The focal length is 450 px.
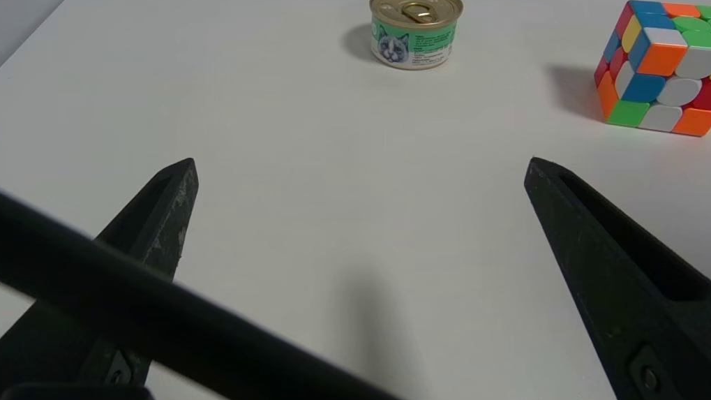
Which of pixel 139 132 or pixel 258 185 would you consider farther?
pixel 139 132

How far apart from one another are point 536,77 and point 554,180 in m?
0.237

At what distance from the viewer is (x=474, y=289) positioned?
0.209m

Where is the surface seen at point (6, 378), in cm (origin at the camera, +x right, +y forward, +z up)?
(-4.8, 5.9, -2.4)

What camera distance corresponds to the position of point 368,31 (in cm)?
36.3

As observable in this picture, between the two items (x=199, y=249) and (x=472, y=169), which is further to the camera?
(x=472, y=169)

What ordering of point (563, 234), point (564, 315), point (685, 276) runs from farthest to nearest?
point (564, 315), point (563, 234), point (685, 276)

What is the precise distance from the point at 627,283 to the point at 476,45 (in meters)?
0.300

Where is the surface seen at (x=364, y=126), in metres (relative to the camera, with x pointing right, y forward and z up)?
(0.005, 0.283, 0.047)

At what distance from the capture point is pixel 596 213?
0.101 metres

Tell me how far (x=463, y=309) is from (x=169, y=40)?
12.17 inches

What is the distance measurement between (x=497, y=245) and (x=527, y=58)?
179 mm

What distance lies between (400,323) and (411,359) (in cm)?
1.6

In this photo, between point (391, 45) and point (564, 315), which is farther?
point (391, 45)

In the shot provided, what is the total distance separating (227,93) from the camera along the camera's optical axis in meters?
0.305

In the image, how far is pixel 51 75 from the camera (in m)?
0.319

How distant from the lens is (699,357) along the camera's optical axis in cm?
7.0

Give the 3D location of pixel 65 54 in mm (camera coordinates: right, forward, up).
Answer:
(-234, 339, 118)

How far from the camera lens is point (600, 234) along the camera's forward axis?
94 millimetres

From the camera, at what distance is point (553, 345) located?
0.193m

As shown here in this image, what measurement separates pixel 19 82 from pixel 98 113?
8.7 centimetres

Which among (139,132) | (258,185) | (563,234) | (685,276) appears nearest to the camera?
(685,276)

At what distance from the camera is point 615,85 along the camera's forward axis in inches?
11.03
